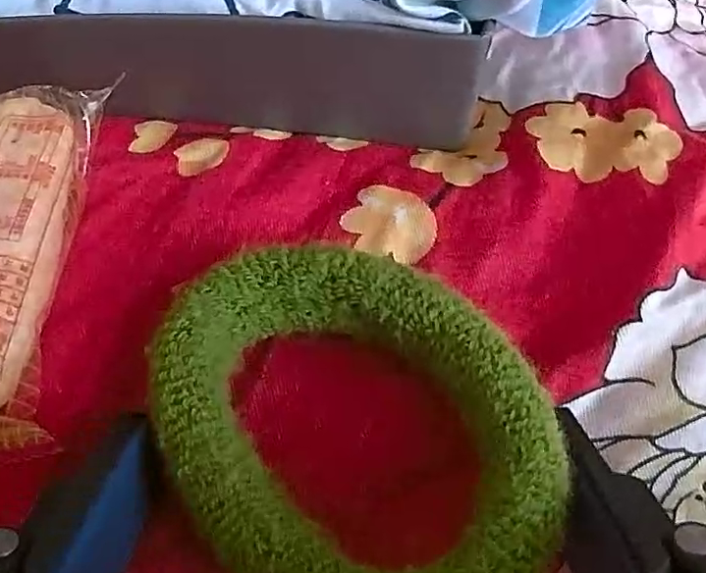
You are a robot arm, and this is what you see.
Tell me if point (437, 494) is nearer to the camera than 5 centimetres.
No
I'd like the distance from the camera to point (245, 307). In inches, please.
4.5
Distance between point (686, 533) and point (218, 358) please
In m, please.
0.085
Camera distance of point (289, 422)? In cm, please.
11.4
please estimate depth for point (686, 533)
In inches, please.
2.8
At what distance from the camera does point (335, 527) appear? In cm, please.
10.4
